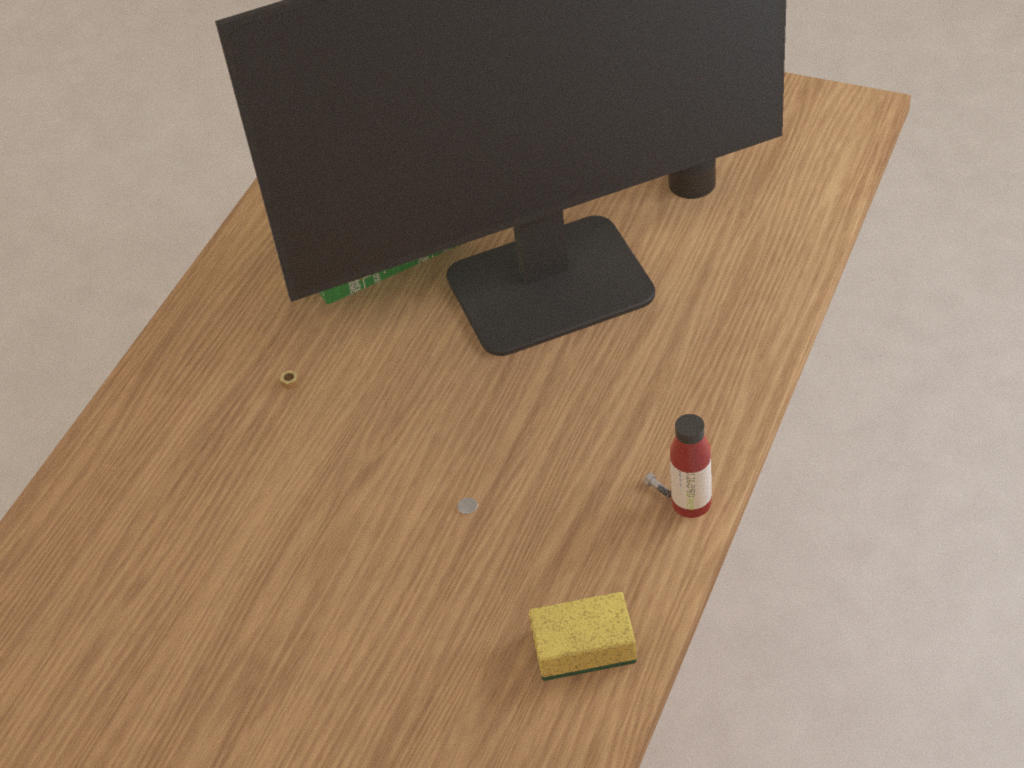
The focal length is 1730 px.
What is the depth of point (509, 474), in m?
1.898
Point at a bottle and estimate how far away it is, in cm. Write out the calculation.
Position in the image: (690, 467)
Edges: (670, 466), (710, 466)
Apparent size = 710 − 670 = 40 px
True size ≈ 4.1 cm
Distance from the camera = focal length × true size / apparent size = 1730 × 4.1 / 40 = 177.3 cm
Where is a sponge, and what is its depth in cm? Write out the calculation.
Position in the image: (583, 636)
Edges: (535, 645), (631, 626)
Apparent size = √((631 − 535)² + (645 − 626)²) = 98 px
True size ≈ 9.7 cm
Distance from the camera = focal length × true size / apparent size = 1730 × 9.7 / 98 = 171.2 cm
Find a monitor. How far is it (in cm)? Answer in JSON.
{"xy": [492, 137], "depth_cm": 188.7}
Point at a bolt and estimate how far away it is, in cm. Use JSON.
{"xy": [656, 484], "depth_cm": 185.8}
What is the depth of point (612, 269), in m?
2.083
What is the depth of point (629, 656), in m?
1.710
